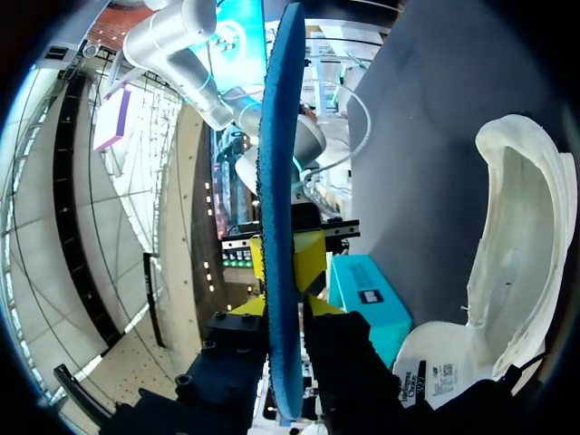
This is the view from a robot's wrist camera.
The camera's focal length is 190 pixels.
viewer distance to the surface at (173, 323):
191.8 inches
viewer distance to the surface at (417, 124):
10.7 inches
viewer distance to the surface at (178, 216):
209.6 inches
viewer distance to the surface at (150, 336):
157.9 inches
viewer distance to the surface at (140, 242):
190.6 inches
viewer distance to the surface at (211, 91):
15.6 inches
